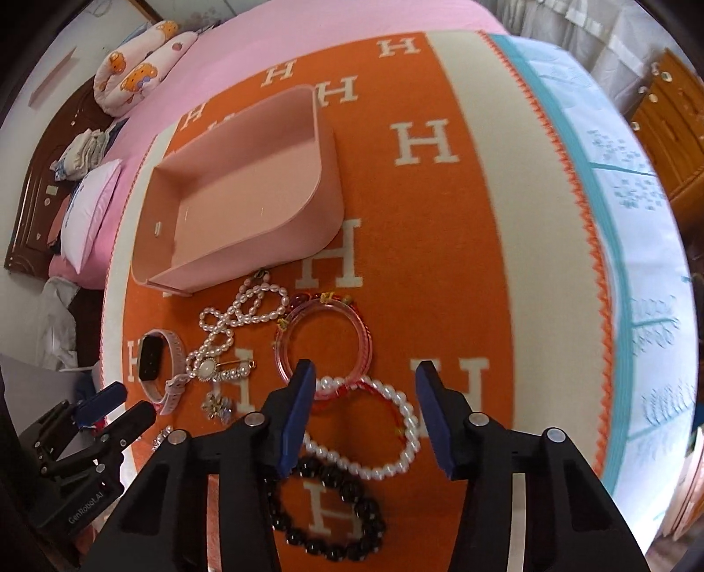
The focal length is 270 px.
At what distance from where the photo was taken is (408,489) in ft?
0.381

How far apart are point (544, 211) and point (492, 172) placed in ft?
0.127

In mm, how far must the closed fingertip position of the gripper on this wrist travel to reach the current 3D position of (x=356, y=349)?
16

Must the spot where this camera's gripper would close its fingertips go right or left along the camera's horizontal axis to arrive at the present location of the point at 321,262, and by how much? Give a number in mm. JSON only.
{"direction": "left", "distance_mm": 25}

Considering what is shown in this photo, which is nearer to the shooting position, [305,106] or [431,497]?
[431,497]

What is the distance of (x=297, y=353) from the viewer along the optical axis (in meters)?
0.144

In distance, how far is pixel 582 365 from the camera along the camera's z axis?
104 millimetres

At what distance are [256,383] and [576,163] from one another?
0.827ft

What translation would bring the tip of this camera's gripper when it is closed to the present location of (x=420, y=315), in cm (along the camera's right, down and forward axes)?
(2.7, -3.0, 0.3)

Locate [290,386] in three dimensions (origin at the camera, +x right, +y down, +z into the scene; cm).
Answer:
(-2.8, 3.1, 9.5)

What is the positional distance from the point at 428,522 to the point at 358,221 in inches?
6.91

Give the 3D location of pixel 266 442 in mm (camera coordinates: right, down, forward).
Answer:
(-30, 43, 71)

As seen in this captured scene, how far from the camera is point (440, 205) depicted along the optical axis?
0.139 m

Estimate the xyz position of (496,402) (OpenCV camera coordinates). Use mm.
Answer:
(65, 49, 114)

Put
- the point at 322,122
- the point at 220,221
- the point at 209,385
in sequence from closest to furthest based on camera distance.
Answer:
the point at 322,122, the point at 209,385, the point at 220,221

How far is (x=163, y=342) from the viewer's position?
0.177m

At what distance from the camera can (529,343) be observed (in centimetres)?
11.5

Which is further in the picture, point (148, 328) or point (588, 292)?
point (148, 328)

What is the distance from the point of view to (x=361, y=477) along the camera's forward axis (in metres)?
0.123

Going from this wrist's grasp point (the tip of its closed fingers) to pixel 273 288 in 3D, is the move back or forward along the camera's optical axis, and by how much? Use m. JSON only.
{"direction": "forward", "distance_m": 0.024}

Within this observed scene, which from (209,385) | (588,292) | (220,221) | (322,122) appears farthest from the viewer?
(220,221)

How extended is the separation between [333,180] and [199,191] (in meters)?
0.150

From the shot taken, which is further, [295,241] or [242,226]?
[242,226]

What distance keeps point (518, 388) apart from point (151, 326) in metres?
0.276

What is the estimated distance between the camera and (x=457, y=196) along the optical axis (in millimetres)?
137

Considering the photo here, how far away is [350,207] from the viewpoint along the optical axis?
0.152 metres

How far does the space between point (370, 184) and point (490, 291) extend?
0.092 metres
